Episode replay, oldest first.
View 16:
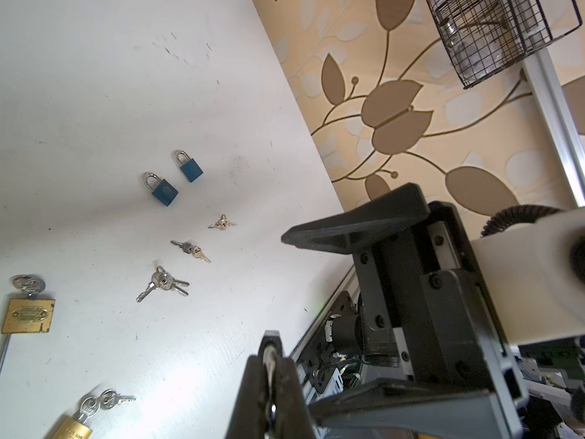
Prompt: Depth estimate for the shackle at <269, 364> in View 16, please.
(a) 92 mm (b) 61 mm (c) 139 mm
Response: (a) 92 mm

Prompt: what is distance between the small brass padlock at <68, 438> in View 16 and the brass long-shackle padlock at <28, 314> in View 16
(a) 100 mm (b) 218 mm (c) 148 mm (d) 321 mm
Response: (a) 100 mm

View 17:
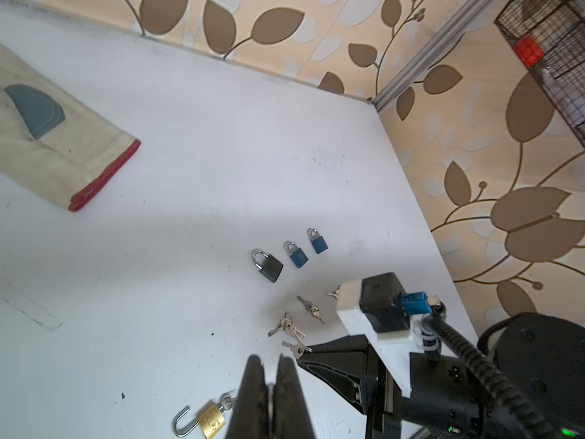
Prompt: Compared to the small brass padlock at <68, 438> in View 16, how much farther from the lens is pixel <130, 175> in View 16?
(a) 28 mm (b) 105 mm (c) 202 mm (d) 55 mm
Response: (b) 105 mm

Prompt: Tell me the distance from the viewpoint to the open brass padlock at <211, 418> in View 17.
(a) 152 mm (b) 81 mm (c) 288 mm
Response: (c) 288 mm

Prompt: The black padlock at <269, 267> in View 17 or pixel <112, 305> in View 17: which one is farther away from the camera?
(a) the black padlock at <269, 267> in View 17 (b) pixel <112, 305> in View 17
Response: (a) the black padlock at <269, 267> in View 17

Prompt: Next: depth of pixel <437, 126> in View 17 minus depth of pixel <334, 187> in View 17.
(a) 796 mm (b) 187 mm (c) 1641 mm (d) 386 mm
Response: (b) 187 mm

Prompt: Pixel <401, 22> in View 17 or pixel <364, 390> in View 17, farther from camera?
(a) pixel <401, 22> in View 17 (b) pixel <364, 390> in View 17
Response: (a) pixel <401, 22> in View 17

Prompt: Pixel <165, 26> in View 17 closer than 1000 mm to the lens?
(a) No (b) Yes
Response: (b) Yes

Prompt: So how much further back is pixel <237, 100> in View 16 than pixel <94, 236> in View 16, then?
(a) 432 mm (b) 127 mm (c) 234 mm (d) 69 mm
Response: (c) 234 mm

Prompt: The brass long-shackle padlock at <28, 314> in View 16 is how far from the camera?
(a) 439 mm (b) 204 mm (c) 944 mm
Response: (b) 204 mm

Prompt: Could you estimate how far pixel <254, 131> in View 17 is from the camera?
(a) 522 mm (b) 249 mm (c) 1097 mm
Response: (a) 522 mm

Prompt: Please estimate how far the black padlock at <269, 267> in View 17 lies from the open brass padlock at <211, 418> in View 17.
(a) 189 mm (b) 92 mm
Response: (a) 189 mm

